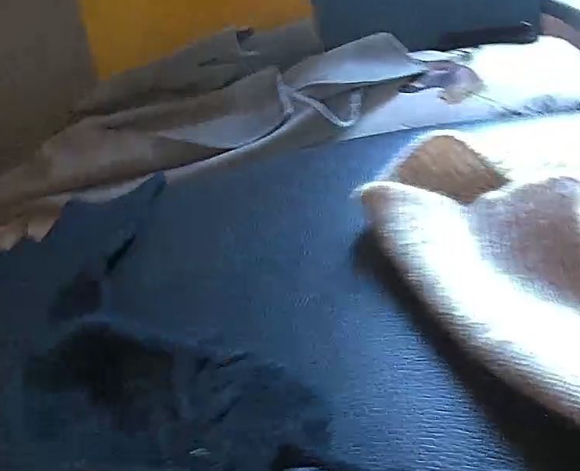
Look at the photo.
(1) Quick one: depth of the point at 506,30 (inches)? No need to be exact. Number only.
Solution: 24
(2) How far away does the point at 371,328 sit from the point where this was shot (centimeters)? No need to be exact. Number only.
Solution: 17
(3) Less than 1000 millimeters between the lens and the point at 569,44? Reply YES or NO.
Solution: YES
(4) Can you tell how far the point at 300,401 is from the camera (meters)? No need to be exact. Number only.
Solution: 0.15
